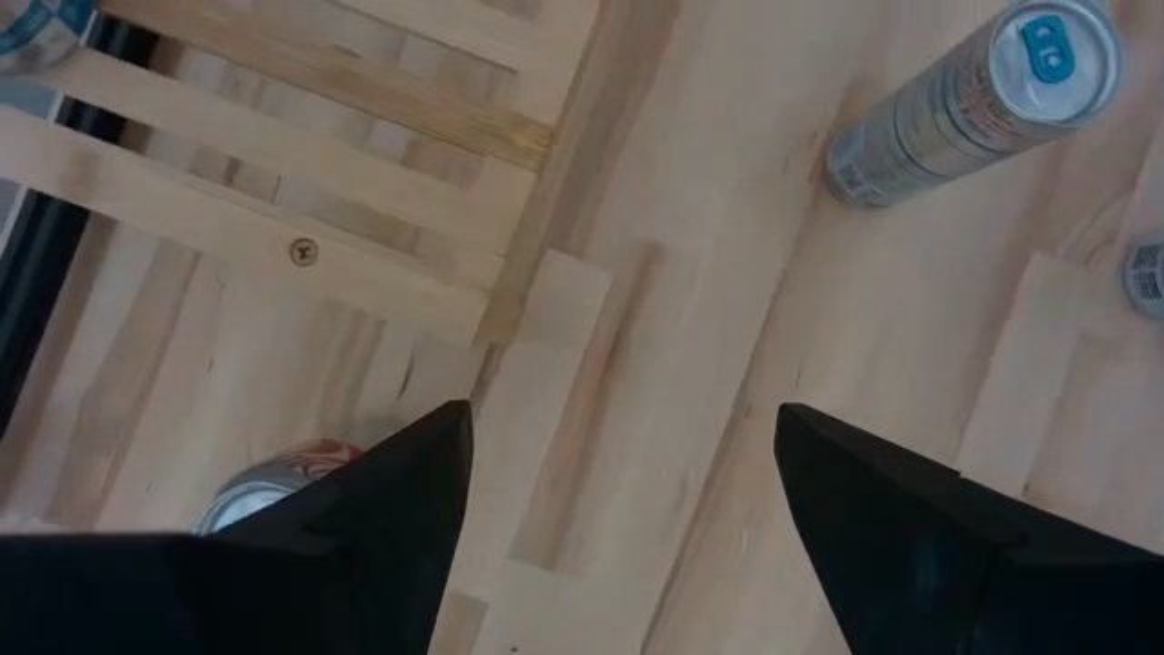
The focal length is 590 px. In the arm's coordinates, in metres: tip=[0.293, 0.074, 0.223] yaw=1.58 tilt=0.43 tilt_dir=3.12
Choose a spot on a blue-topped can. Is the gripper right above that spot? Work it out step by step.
Blue-topped can: at (55, 42)
Where the gripper would land: (599, 398)
Error right in the picture: about -0.157 m
Error up in the picture: about 0.104 m
Picture right, in the arm's axes = (cos(yaw), sin(yaw)) = (cos(1.58), sin(1.58)) = (-0.009, 1.000)
Picture up, in the arm's axes = (-sin(yaw), cos(yaw)) = (-1.000, -0.009)
Move = error right * picture right + error up * picture up = -0.157 * (-0.009, 1.000) + 0.104 * (-1.000, -0.009) = (-0.103, -0.158) m
New position = tip + move = (0.293, 0.074) + (-0.103, -0.158) = (0.190, -0.084) m
Distance to move = sqrt((-0.103)^2 + (-0.158)^2) = 0.189 m
Lined up (within 0.02 m)? 0.189 >= 0.02, so no
